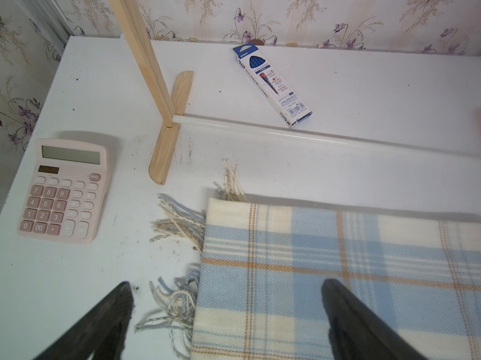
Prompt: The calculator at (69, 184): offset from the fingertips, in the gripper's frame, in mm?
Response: You'd move 254 mm to the left, 77 mm down and 225 mm forward.

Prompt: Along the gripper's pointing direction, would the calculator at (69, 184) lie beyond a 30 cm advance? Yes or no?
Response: No.

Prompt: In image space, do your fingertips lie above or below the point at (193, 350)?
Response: In the image, the fingertips are above the point at (193, 350).

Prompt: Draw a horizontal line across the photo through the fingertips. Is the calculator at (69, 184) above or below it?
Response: In the photo, the calculator at (69, 184) is above the fingertips.

